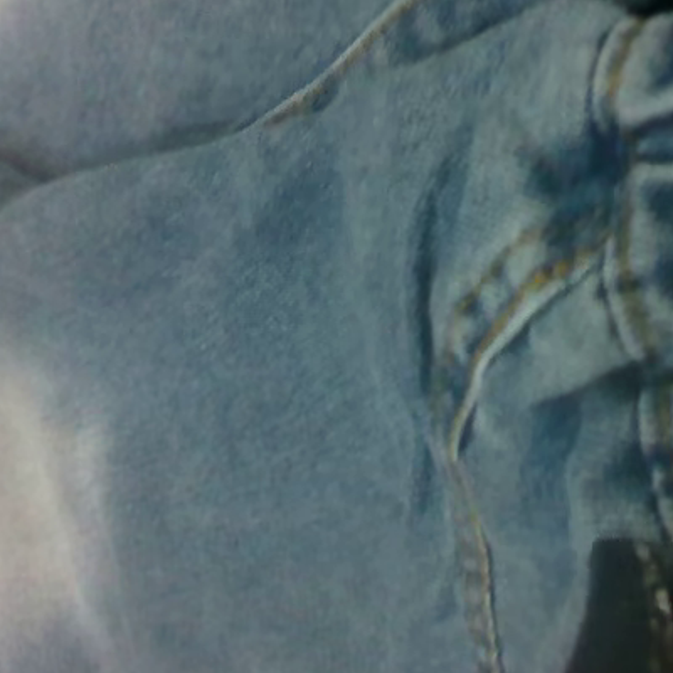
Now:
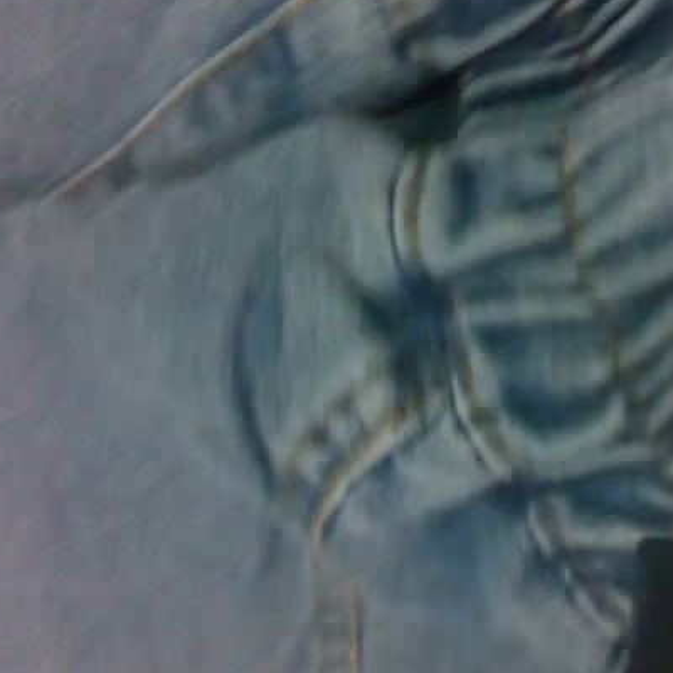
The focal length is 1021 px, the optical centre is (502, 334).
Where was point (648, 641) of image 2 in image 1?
on the gripper
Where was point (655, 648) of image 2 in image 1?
on the gripper
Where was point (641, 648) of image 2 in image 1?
on the gripper
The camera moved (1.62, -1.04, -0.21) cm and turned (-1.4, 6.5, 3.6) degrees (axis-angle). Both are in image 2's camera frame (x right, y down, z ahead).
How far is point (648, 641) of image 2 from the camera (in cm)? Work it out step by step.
In image 1: it moves with the camera, so can't triangulate
Depth by eye ≈ 9.8 cm
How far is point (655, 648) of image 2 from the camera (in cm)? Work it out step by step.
In image 1: it moves with the camera, so can't triangulate
Depth by eye ≈ 9.7 cm
